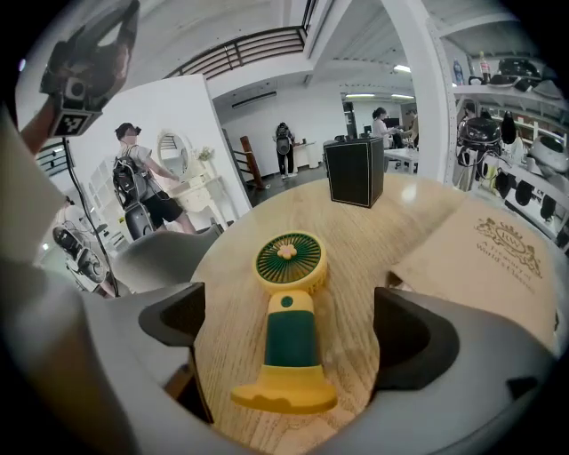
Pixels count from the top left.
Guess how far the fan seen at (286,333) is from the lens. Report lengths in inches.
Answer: 3.0 in
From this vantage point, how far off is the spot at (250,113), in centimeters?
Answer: 309.1 cm
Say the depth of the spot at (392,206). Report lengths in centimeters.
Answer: 20.8 cm
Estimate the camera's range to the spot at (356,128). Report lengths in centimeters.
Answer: 415.9 cm
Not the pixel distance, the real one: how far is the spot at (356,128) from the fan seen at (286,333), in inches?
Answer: 243.4 in
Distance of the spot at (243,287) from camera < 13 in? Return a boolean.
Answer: true
